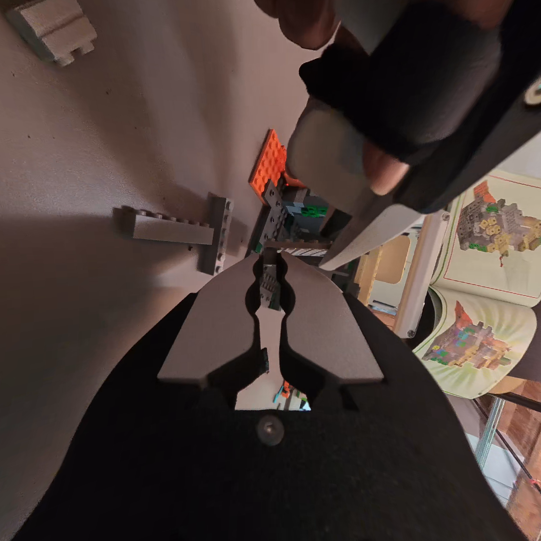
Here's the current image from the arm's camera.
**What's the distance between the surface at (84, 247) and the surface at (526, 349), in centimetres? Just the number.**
56.2

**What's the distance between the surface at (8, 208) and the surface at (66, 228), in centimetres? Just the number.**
1.4

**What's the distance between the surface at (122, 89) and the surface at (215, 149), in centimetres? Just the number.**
5.2

